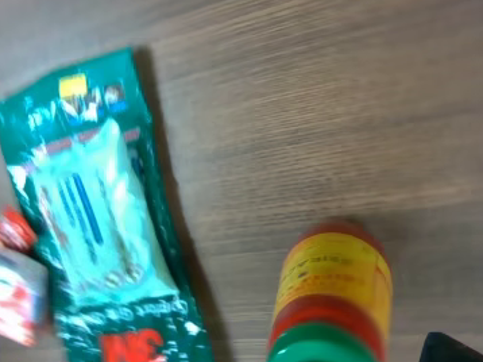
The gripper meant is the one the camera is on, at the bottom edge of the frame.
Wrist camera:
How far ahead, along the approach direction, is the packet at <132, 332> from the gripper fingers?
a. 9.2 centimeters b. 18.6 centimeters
b. 18.6 centimeters
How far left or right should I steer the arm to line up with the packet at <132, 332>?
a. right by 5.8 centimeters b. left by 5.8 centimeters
b. left by 5.8 centimeters
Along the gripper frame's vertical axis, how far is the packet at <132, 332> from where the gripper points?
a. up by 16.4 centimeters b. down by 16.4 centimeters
b. down by 16.4 centimeters
